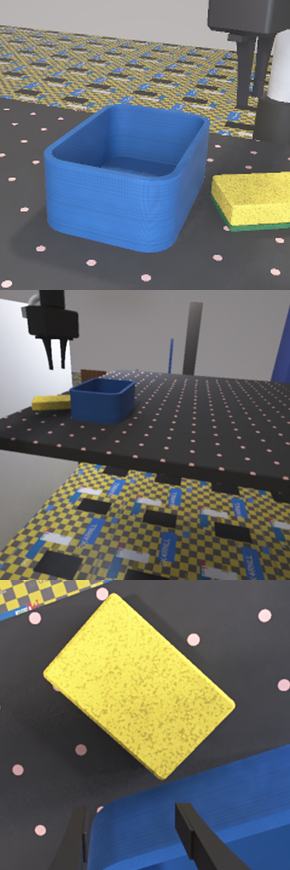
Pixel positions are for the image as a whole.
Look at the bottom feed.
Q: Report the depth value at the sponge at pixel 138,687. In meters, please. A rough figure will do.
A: From the lens, the sponge at pixel 138,687 is about 0.19 m away.
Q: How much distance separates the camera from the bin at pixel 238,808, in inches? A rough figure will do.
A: Looking through the camera, the bin at pixel 238,808 is about 7 in away.
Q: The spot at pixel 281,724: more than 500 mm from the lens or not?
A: no
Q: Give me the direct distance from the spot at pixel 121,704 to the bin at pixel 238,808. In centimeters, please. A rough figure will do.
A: The spot at pixel 121,704 and the bin at pixel 238,808 sit about 8 cm from each other.
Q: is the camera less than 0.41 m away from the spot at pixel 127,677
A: yes
